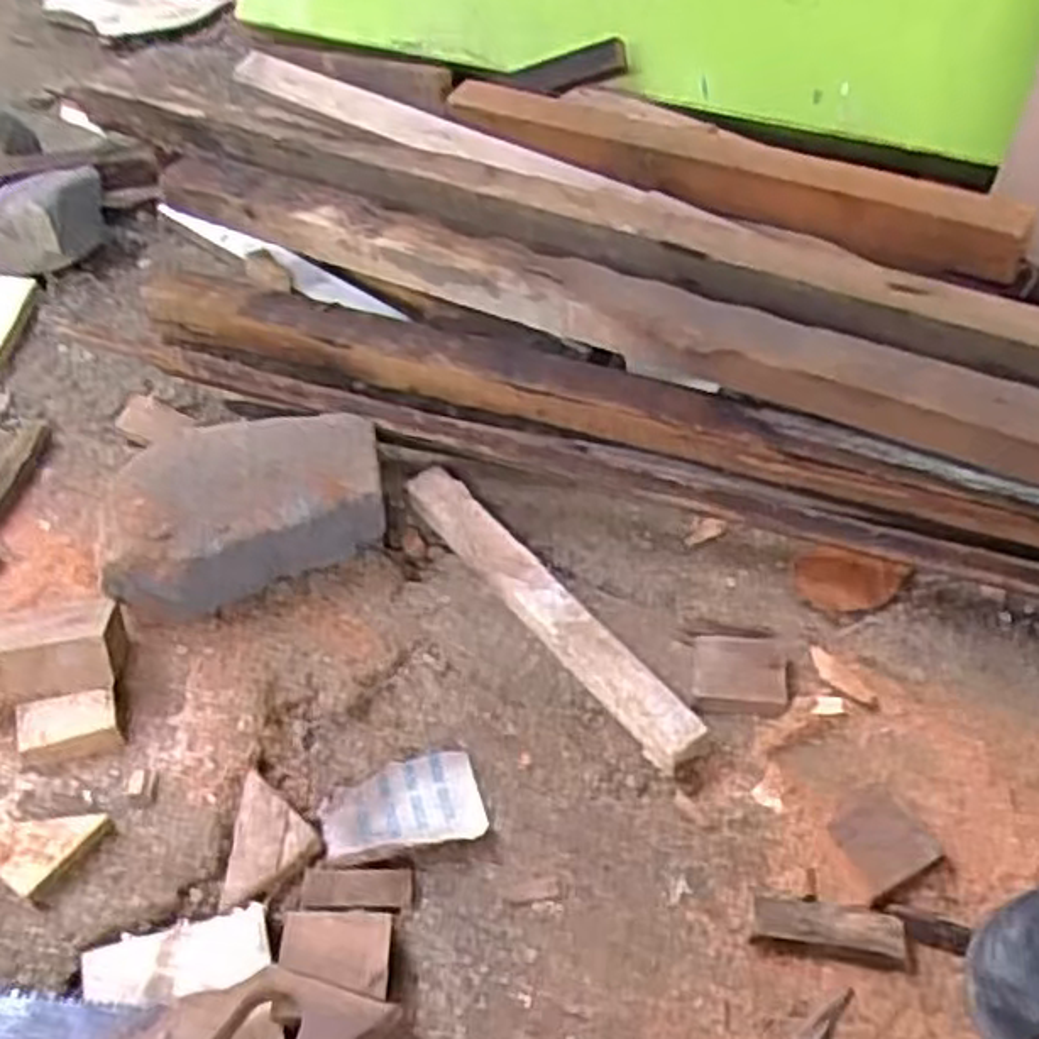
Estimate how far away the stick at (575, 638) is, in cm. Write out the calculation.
Opposite edges: (421, 470), (691, 758)
Physical span ≈ 27.4 cm
Apparent span = sqrt((691 - 421)^2 + (758 - 470)^2) = 395 px
Focal length ≈ 1090 px
Depth = focal length * physical span / apparent span = 1090 * 27.4 / 395 = 75.6 cm
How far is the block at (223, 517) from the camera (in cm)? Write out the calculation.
Opposite edges: (97, 537), (383, 494)
Physical span ≈ 21.1 cm
Apparent span = sqrt((383 - 97)^2 + (537 - 494)^2) = 289 px
Depth = focal length * physical span / apparent span = 1090 * 21.1 / 289 = 79.6 cm
